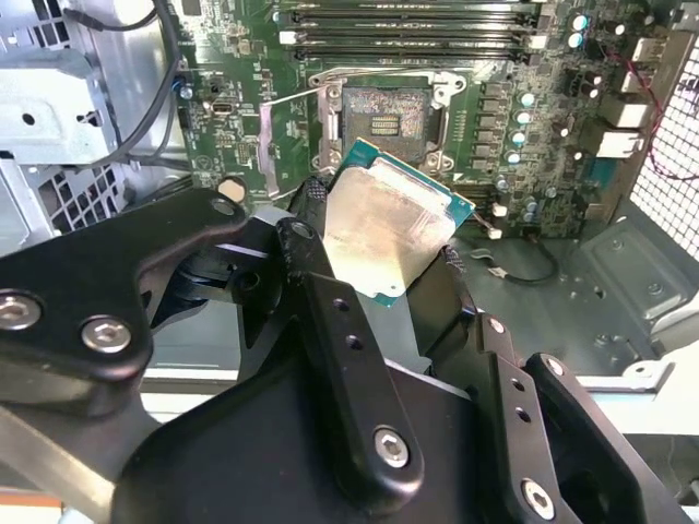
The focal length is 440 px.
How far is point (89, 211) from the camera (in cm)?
30.1
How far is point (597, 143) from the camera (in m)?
0.278
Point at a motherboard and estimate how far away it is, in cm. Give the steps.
Location: (516, 103)
Edges: (179, 118), (650, 118)
Apparent size = 650 - 179 = 471 px
Actual size ≈ 30.4 cm
Distance from the camera = focal length · actual size / apparent size = 440 · 30.4 / 471 = 28.4 cm
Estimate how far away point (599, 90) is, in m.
0.278
